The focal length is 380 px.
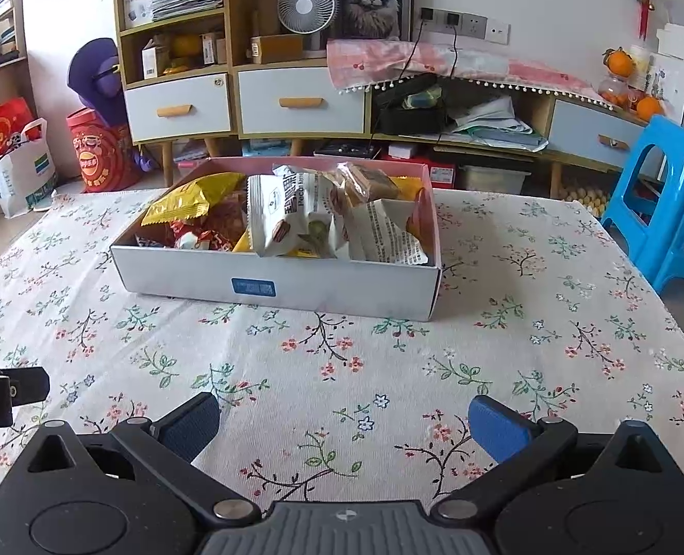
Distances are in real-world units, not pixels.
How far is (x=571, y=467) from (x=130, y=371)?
0.836 feet

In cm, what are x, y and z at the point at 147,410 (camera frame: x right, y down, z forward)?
(-12.1, 8.0, 20.4)

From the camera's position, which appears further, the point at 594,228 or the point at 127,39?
the point at 127,39

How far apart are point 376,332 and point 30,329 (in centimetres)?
30.4

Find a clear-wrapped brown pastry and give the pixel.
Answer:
(367, 184)

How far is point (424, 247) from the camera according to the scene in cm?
28.6

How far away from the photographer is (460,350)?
242 millimetres

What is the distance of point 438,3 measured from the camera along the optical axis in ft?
3.287

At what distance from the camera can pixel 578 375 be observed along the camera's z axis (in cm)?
22.1

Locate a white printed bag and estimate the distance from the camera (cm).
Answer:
(295, 220), 23.9 cm

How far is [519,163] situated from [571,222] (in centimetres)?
78.2

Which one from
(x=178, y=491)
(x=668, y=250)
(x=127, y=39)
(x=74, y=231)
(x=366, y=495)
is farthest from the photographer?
(x=127, y=39)

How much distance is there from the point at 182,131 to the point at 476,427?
3.951 feet

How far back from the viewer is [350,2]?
101.1 centimetres

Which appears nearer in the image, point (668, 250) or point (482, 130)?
point (668, 250)

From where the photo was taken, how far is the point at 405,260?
0.847ft

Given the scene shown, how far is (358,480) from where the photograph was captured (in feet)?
0.560

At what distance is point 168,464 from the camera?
67 mm

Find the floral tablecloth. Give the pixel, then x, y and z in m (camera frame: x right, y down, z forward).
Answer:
(527, 302), at (0.149, 0.019, 0.282)

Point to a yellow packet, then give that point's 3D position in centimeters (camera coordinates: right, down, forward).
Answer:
[192, 200], at (-11.6, -6.2, 27.9)

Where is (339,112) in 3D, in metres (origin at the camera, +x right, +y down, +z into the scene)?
(-0.007, -0.470, 1.018)
